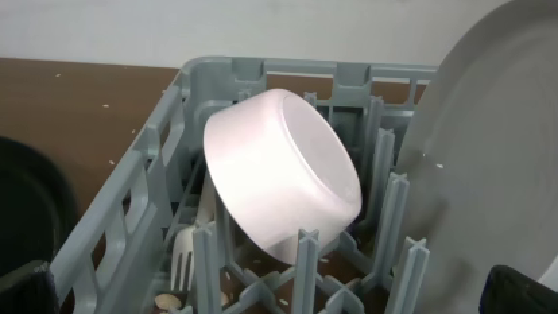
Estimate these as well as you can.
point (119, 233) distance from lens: 247 millimeters
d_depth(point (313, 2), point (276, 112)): 300 millimeters
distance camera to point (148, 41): 618 millimeters
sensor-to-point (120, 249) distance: 248 millimeters
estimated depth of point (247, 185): 255 millimeters
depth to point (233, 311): 275 millimeters
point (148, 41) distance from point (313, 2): 242 millimeters
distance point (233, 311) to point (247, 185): 82 millimeters
